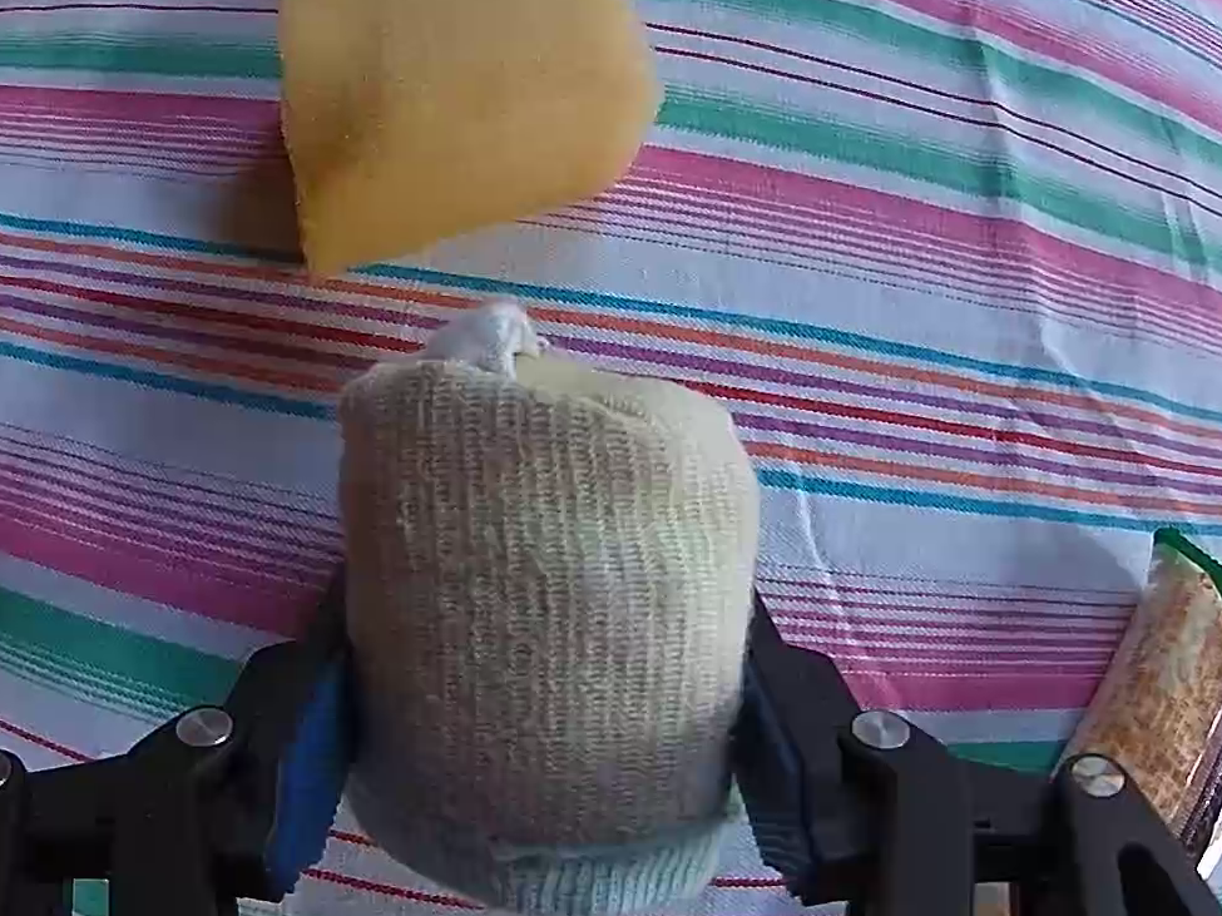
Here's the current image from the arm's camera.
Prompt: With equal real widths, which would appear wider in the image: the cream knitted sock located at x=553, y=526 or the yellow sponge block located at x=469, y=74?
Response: the cream knitted sock

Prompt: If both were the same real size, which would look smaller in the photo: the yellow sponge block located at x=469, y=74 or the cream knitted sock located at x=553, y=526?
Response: the yellow sponge block

